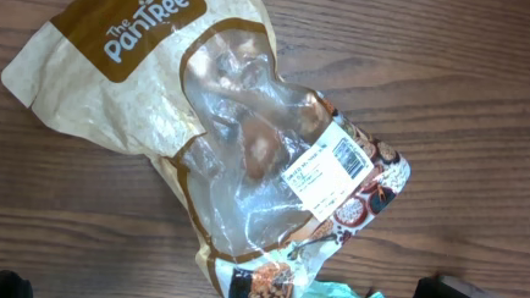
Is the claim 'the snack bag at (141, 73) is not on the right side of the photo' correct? Yes.
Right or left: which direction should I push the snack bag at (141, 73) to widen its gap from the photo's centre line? Left.
